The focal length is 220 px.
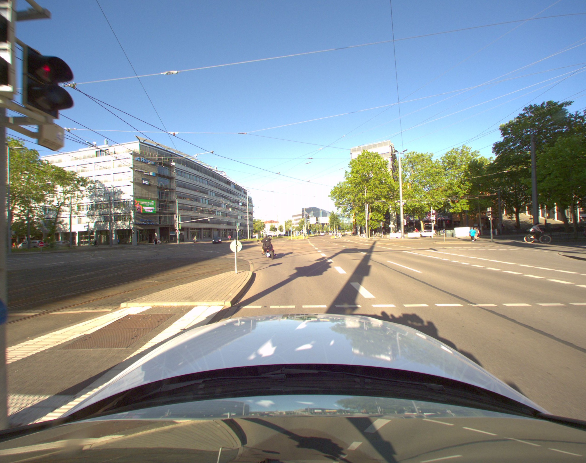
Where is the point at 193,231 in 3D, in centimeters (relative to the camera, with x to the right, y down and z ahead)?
(-3211, 40, 6788)

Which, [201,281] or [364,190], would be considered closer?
[201,281]

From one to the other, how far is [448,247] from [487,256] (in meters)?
5.51

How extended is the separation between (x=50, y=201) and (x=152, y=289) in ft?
169

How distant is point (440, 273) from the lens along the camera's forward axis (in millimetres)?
7747

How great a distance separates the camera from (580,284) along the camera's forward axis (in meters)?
6.01

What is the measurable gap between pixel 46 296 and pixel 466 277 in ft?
40.5

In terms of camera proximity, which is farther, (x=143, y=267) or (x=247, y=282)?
(x=143, y=267)

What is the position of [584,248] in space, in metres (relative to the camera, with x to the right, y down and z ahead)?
(19.19, 1.21, 14.64)

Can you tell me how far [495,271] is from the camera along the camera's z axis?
8026mm

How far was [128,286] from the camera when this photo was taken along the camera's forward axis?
689cm

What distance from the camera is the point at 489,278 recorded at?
690cm

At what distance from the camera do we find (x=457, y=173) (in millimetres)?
48422

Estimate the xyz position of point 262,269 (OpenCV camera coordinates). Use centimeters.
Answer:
(-151, 165, 941)

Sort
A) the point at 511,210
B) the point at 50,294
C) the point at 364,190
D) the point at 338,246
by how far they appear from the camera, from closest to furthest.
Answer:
1. the point at 50,294
2. the point at 338,246
3. the point at 364,190
4. the point at 511,210

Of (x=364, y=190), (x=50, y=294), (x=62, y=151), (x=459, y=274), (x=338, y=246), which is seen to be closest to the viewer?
(x=62, y=151)

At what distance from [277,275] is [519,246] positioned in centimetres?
2075

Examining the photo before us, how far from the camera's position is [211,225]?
7537 cm

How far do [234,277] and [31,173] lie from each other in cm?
5444

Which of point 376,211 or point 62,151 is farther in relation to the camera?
point 376,211

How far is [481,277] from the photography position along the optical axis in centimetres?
702

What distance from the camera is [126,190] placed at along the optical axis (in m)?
52.5

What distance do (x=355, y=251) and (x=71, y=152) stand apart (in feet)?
52.2
